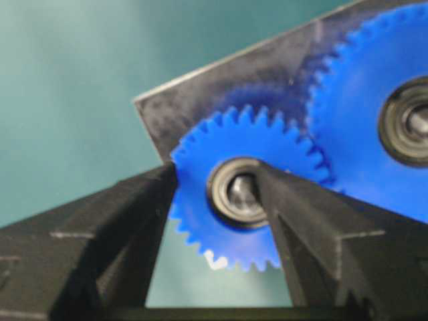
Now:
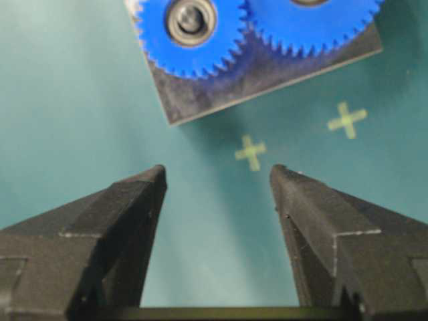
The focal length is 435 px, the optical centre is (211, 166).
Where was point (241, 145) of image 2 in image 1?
hidden
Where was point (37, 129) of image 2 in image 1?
hidden
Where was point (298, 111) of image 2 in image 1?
hidden
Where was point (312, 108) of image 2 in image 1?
hidden
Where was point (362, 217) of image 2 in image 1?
on the gripper
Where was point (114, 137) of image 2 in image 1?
hidden
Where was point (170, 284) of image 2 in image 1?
out of view
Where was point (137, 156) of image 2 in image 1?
[173, 280]
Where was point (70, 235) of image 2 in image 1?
on the gripper
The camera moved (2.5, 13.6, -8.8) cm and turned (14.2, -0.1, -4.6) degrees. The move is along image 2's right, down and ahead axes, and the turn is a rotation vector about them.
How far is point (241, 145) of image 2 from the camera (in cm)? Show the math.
Same point in image 1: hidden, so can't triangulate
Estimated depth ≈ 31.1 cm
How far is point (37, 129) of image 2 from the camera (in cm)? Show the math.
Same point in image 1: hidden, so can't triangulate
Estimated depth ≈ 33.4 cm
